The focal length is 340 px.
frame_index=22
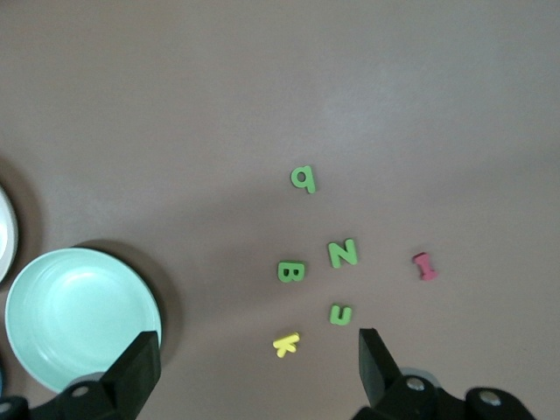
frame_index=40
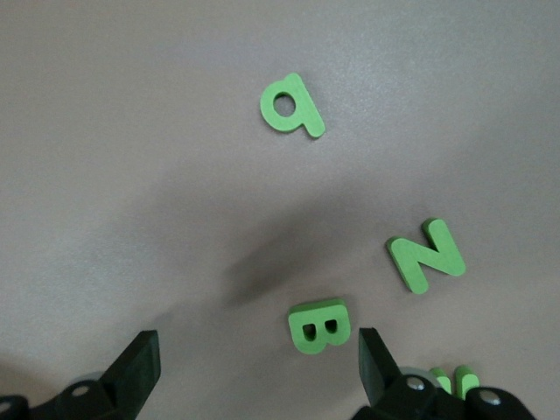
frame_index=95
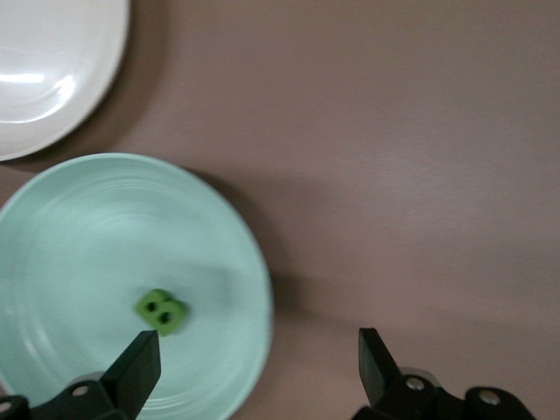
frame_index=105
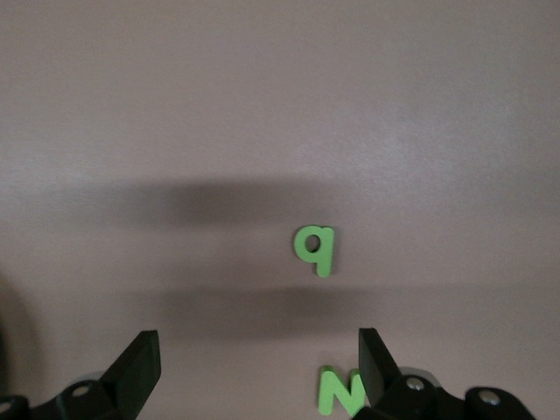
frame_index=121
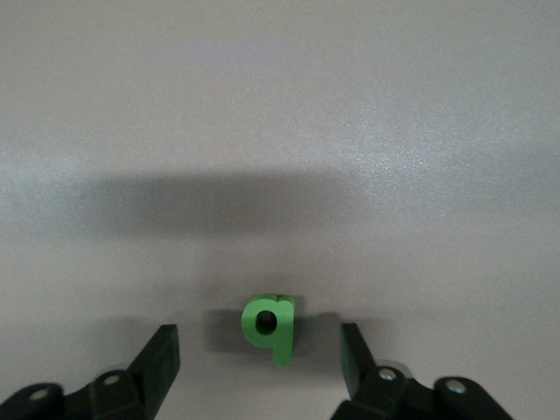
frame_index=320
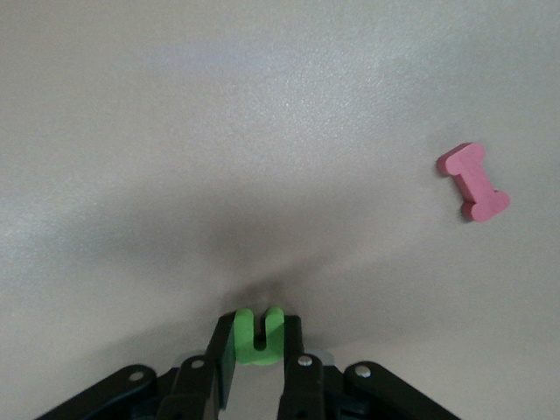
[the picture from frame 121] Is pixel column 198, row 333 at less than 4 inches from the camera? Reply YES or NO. NO
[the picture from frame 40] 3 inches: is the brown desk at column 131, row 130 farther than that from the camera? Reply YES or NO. YES
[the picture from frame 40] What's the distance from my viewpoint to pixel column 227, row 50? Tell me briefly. I'd say 6.5 inches.
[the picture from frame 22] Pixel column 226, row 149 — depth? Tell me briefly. 15.6 inches or so.
